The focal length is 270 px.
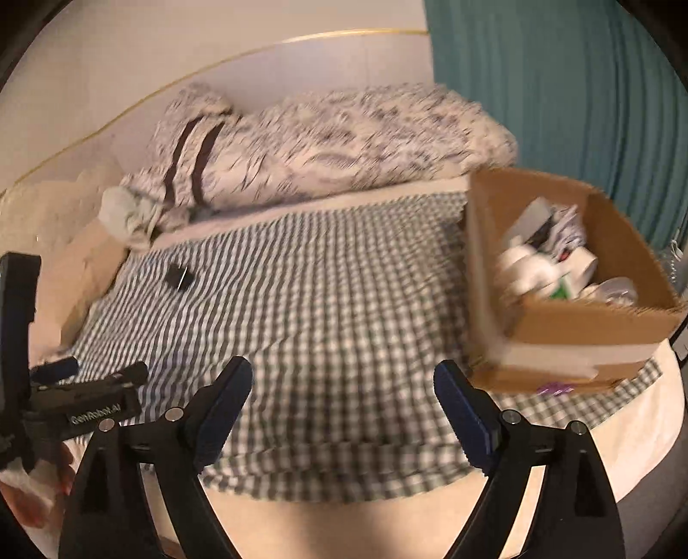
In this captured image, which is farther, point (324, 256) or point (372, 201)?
point (372, 201)

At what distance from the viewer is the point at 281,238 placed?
526mm

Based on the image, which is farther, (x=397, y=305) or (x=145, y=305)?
(x=145, y=305)

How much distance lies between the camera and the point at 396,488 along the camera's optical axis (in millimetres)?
182

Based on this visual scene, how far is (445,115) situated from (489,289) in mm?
714

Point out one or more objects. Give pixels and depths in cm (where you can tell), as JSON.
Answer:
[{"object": "teal curtain", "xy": [559, 86]}, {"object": "cardboard box", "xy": [581, 327]}, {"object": "furry patterned blanket", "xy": [323, 142], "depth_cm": 57.6}]

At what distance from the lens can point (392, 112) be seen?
2.315 ft

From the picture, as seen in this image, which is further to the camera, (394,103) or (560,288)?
(394,103)

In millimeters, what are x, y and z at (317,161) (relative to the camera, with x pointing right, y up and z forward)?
(-63, 299, 570)

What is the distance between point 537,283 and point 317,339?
0.254 meters

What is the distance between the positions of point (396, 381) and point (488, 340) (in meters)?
0.116

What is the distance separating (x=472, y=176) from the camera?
0.306 m

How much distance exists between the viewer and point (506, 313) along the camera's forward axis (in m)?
0.161

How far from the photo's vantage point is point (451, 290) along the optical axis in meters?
0.340

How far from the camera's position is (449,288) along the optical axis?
1.123 ft

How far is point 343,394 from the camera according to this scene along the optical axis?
273 millimetres

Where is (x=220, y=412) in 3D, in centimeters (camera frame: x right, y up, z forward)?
(-4.3, -4.3, 7.9)

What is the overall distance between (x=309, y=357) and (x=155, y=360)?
26.1 centimetres
